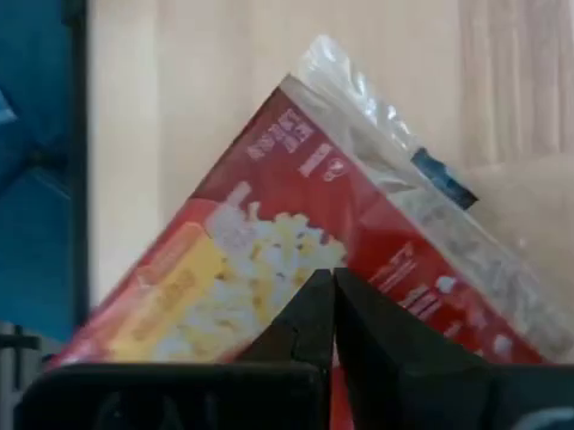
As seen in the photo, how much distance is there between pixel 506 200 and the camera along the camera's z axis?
0.104 meters

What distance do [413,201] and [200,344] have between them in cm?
8.7

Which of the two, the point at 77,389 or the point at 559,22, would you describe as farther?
the point at 559,22

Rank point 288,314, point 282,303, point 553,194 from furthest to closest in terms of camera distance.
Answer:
1. point 282,303
2. point 553,194
3. point 288,314

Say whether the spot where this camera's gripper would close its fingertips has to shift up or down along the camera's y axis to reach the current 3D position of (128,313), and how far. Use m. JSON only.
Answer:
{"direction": "down", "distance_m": 0.020}

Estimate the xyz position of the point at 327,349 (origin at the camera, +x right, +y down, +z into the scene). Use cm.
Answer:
(0.6, 2.2, 6.2)

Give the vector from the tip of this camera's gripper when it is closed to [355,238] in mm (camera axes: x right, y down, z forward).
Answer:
(8, -12, 2)

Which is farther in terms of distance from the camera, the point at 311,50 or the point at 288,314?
the point at 311,50

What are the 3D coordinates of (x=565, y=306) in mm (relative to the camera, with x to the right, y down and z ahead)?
(71, 23, 96)

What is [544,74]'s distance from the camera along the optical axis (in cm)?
10.0

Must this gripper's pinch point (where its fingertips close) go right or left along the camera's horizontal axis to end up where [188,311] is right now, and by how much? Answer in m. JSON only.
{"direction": "left", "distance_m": 0.047}

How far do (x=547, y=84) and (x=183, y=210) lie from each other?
11.8 centimetres

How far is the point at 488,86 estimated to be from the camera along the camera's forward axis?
0.350 feet

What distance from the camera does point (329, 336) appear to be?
0.067m

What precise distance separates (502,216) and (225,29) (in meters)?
0.124

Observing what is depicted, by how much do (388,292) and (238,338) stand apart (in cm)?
5.4

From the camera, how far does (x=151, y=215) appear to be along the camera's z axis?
0.176 m

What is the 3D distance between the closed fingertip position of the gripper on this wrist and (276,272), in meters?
0.020

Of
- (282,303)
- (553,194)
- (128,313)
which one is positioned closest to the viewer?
(553,194)

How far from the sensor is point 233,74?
15.3 cm

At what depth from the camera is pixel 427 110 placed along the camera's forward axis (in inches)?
4.52

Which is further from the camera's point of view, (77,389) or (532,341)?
(532,341)

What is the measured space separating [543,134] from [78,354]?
0.605 feet

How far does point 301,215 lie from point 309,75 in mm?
51

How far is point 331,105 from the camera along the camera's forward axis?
4.83 inches

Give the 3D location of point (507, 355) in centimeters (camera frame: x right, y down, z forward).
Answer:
(5.4, 3.4, 9.2)

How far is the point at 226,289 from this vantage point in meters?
0.131
